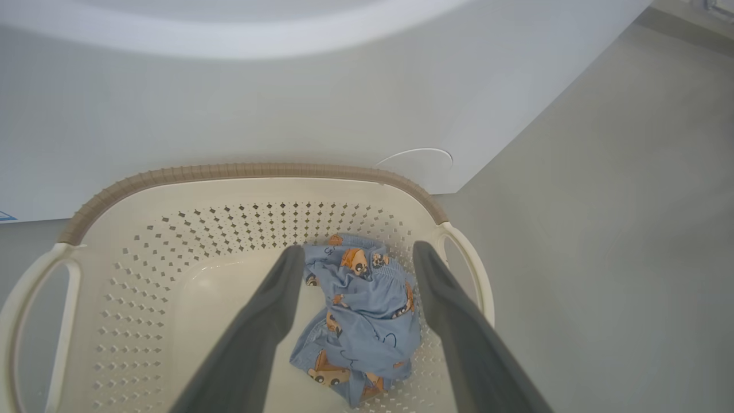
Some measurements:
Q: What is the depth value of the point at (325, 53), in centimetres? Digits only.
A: 17.8
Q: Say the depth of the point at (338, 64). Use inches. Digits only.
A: 7.3
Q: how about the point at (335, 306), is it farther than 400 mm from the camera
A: no
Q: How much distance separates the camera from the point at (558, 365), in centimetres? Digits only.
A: 37.5
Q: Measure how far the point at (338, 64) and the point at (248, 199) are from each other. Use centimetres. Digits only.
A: 14.9
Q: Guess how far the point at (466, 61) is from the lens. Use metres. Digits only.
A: 0.193
